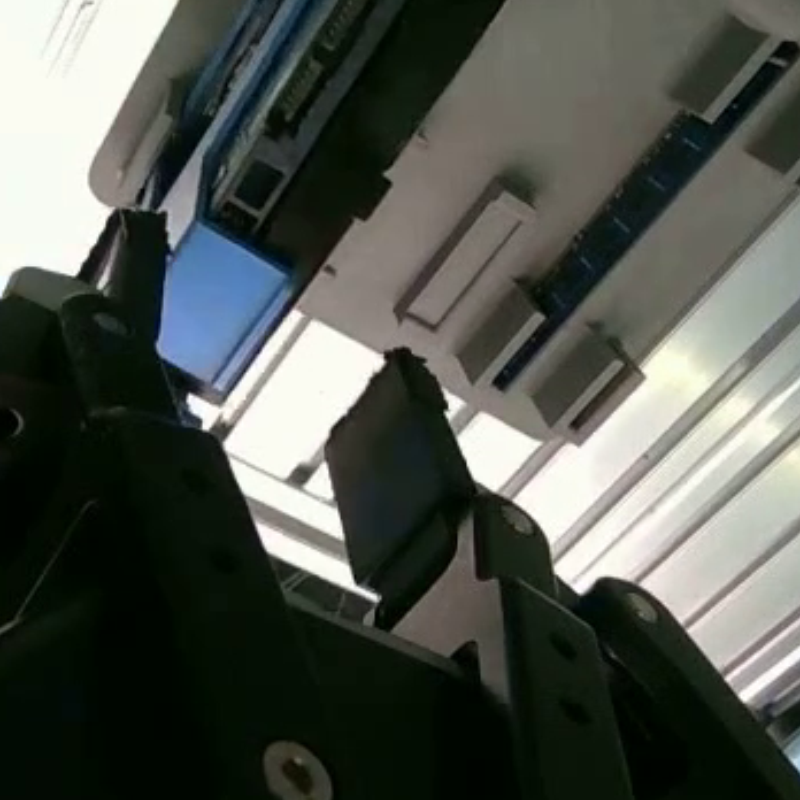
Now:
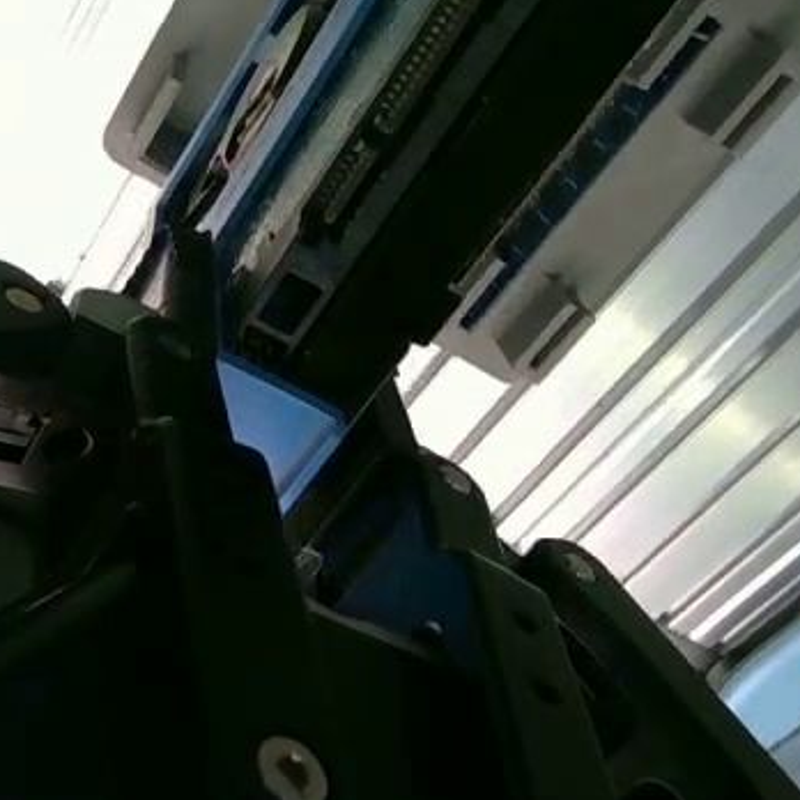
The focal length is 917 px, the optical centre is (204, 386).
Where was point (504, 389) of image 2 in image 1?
[538, 446]
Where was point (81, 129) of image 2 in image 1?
[64, 167]
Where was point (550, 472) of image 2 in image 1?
[587, 532]
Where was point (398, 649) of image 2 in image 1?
on the gripper
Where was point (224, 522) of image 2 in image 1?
on the gripper
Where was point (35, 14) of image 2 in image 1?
[8, 39]
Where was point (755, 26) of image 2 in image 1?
out of view
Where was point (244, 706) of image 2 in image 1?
on the gripper
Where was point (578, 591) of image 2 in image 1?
on the gripper
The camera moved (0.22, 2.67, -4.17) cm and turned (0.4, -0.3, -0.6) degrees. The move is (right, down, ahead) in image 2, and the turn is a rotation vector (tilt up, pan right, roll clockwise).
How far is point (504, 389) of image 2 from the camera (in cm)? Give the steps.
In image 1: (538, 446)
Lens distortion: small
With the camera's turn undone = (538, 446) rotated by (-0.4, 0.3, 0.6) degrees = (543, 456)
Disparity in y = 456 − 389 = 67 px
Pixels from centre = 456 − 386 = 70 px
Depth = (focal length × move down − pixels from centre × move ahead) ÷ disparity = (917 × 2.67 − 70 × (-4.17)) ÷ 67 = (2448.39 − (-291.9)) ÷ 67 = 2740.29 ÷ 67 = 40.9 cm
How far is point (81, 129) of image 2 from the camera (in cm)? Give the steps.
In image 1: (64, 167)
Lens distortion: small
With the camera's turn undone = (64, 167) rotated by (-0.4, 0.3, 0.6) degrees = (71, 172)
Disparity in y = 172 − 129 = 43 px
Pixels from centre = 172 − 386 = -214 px
Depth = (focal length × move down − pixels from centre × move ahead) ÷ disparity = (917 × 2.67 − (-214) × (-4.17)) ÷ 43 = (2448.39 − 892.38) ÷ 43 = 1556.01 ÷ 43 = 36.2 cm
